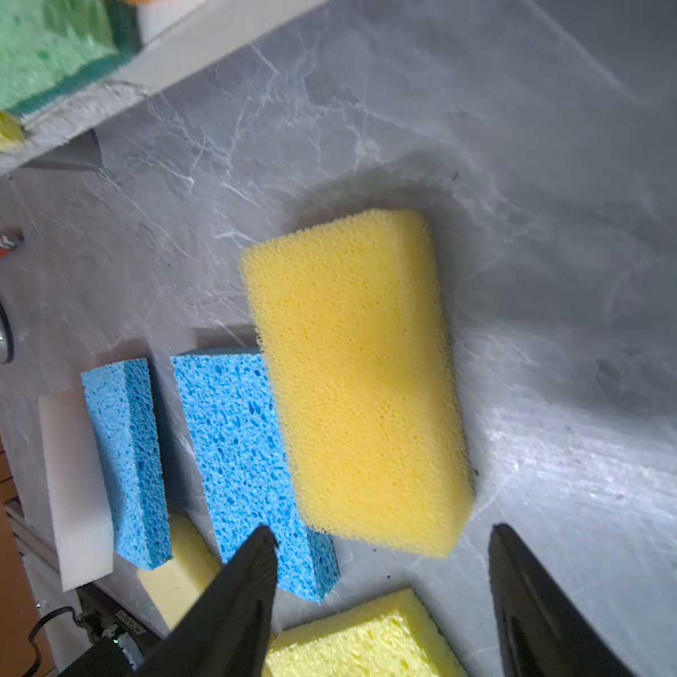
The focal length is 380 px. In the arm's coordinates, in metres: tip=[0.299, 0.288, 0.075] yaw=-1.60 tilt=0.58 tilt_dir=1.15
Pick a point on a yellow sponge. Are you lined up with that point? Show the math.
Yellow sponge: pixel (356, 381)
Where the gripper would land: (434, 466)
Error right in the picture ≈ -0.029 m
Error up in the picture ≈ 0.022 m
Picture right, in the arm's axes = (cos(yaw), sin(yaw)) = (cos(-1.60), sin(-1.60)) = (-0.029, -1.000)
Picture up, in the arm's axes = (-sin(yaw), cos(yaw)) = (1.000, -0.029)
Move = error right · picture right + error up · picture up = -0.029 · (-0.029, -1.000) + 0.022 · (1.000, -0.029) = (0.023, 0.028) m
New position = tip + move = (0.299, 0.288) + (0.023, 0.028) = (0.322, 0.316) m
Length of the move = √(0.023² + 0.028²) = 0.036 m
Lined up (within 0.02 m)? 0.036 ≥ 0.02, so no
